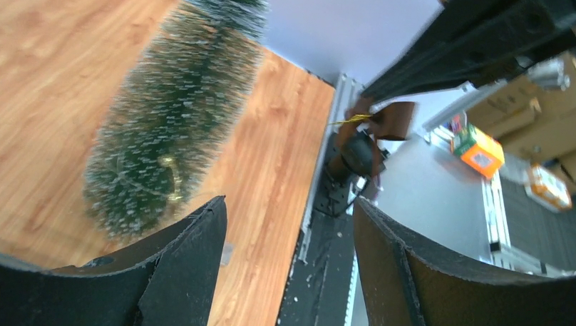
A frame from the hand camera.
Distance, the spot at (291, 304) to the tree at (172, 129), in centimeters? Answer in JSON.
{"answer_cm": 36.2}

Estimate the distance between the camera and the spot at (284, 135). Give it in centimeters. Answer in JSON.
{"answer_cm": 64.4}

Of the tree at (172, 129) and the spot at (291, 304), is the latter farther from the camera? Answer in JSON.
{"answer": true}

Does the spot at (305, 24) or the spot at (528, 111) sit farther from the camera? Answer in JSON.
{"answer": "spot at (528, 111)"}

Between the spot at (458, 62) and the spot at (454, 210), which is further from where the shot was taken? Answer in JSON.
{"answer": "spot at (454, 210)"}

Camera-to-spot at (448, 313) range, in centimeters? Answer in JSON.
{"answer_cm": 5.9}

